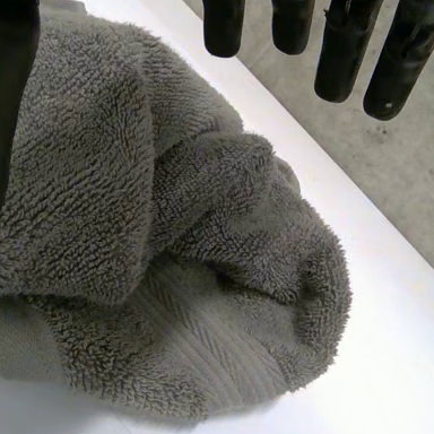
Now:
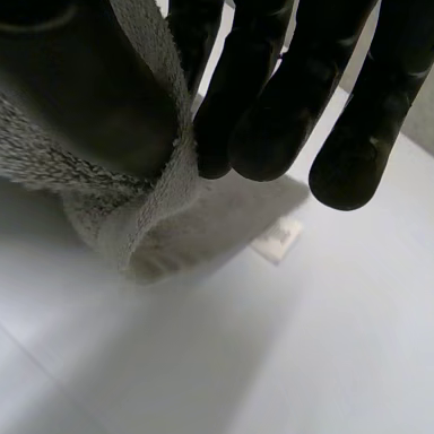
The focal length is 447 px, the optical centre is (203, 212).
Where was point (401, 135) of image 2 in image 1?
[430, 268]
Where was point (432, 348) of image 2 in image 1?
out of view
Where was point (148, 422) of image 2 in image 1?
out of view
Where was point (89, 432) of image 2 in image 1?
out of view
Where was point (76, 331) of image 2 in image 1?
out of view
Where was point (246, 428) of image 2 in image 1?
out of view
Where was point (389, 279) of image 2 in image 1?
out of view
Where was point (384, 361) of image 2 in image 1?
out of view
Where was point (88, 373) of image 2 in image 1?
out of view
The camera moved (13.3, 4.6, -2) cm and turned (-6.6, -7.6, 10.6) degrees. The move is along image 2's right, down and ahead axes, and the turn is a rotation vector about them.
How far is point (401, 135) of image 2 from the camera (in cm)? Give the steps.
Same point in image 1: (430, 268)
Lens distortion: small
Without the rotation = (430, 268) rotated by (6.6, 7.6, -10.6) degrees = (512, 167)
Shift in x = 512 − 401 = 111 px
Pixels from centre = 512 − 203 = 309 px
Depth = (focal length × move right − pixels from centre × move ahead) ÷ shift = (447 × 13.3 − 309 × (-2)) ÷ 111 = (5945.1 − (-618)) ÷ 111 = 6563.1 ÷ 111 = 59.1 cm
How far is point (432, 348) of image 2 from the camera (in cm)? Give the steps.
Same point in image 1: out of view, so can't triangulate
Estimated depth ≈ 30.9 cm
